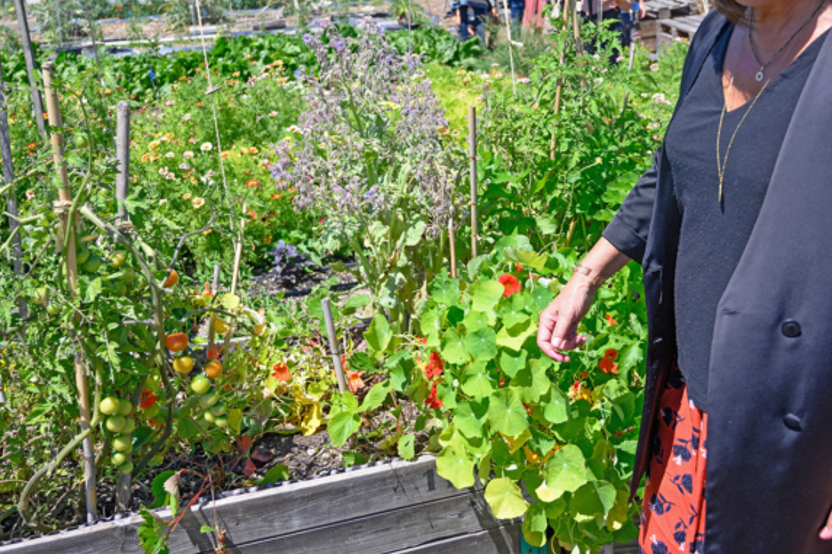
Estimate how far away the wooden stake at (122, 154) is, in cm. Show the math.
Edge pixels: (123, 100), (121, 222)
Actual span: about 26.6 cm
Apparent span = sqrt((123 - 121)^2 + (222 - 100)^2) = 122 px
Focal length: about 780 px
Distance = focal length * actual span / apparent span = 780 * 26.6 / 122 = 170.1 cm
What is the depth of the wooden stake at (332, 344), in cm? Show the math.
Edge pixels: (323, 297), (343, 391)
Actual span: about 24.0 cm
Apparent span = sqrt((343 - 323)^2 + (391 - 297)^2) = 96 px
Distance = focal length * actual span / apparent span = 780 * 24.0 / 96 = 195.0 cm
